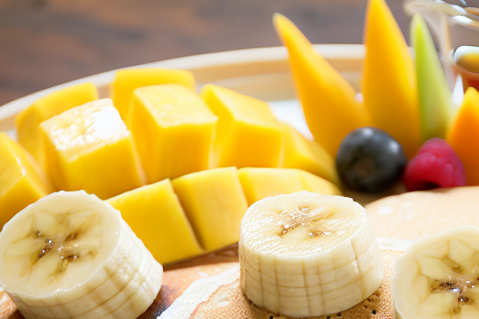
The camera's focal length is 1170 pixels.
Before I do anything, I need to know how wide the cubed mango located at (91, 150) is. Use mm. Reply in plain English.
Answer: The real-world width of the cubed mango located at (91, 150) is close to 24 millimeters.
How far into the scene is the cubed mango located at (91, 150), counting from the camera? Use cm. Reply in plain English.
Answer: The cubed mango located at (91, 150) is at a depth of 29.3 centimeters.
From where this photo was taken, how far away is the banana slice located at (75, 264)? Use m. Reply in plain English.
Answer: The banana slice located at (75, 264) has a depth from the camera of 0.266 meters.
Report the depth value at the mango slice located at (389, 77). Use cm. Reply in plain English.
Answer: The mango slice located at (389, 77) has a depth from the camera of 34.2 centimeters.
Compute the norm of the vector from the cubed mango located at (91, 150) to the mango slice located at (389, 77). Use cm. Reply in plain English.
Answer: The direct distance between the cubed mango located at (91, 150) and the mango slice located at (389, 77) works out to 9.6 centimeters.
